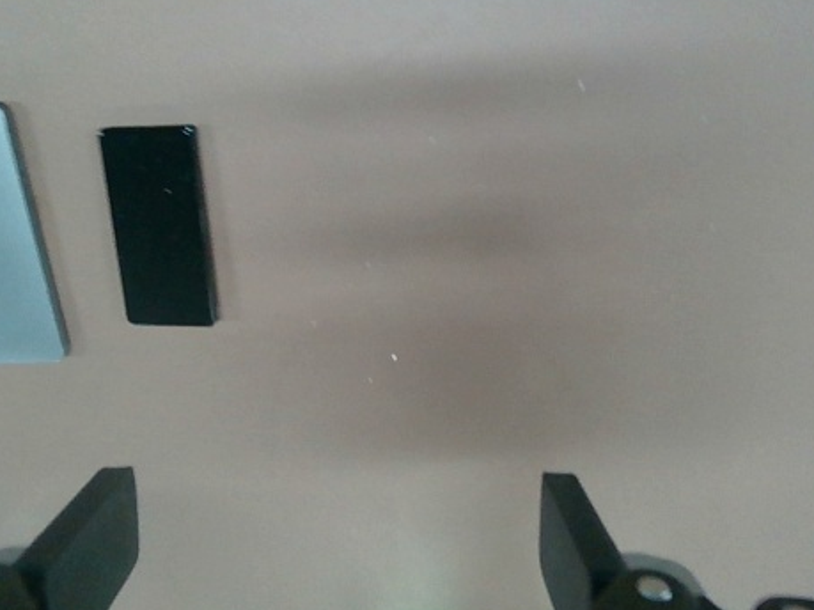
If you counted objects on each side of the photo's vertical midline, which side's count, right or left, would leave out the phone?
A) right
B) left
A) right
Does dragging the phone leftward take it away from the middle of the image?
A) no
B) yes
B) yes
